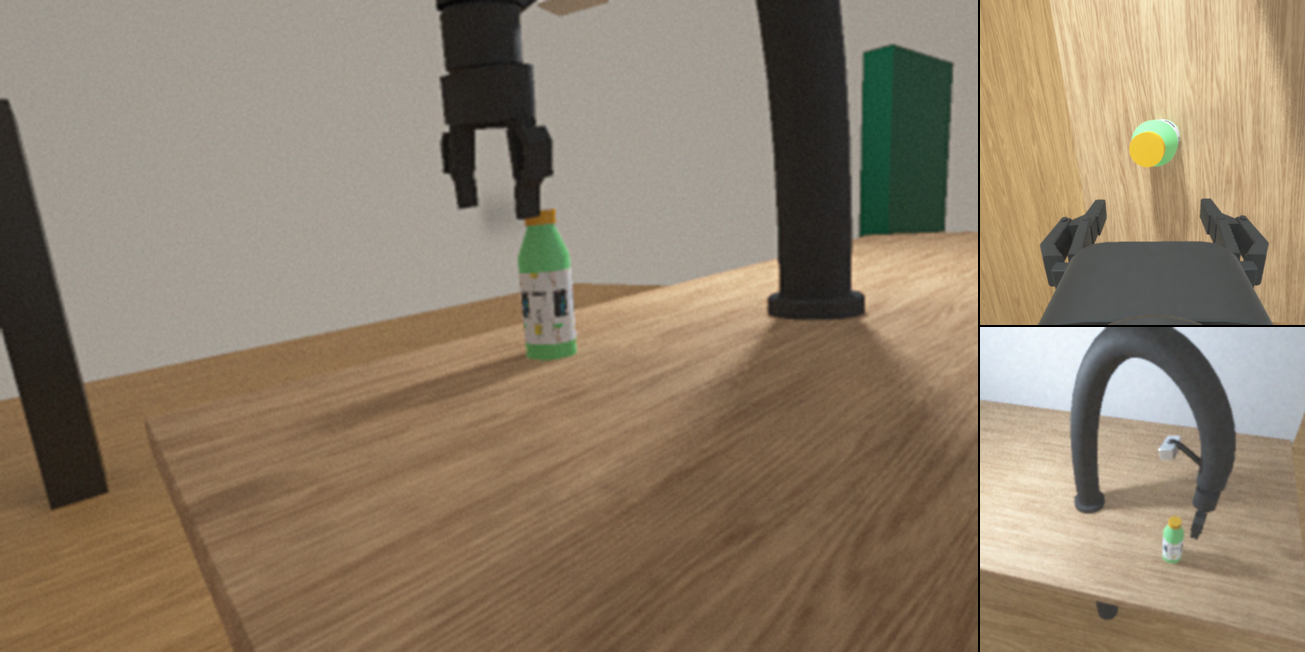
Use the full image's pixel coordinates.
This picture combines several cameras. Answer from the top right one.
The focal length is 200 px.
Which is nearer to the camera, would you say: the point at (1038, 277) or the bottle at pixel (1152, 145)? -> The bottle at pixel (1152, 145)
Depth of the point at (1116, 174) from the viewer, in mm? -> 329 mm
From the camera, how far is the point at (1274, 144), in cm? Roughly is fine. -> 27 cm
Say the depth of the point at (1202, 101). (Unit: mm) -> 276 mm
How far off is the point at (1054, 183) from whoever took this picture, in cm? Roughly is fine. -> 118 cm
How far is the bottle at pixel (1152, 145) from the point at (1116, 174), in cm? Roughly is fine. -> 17 cm
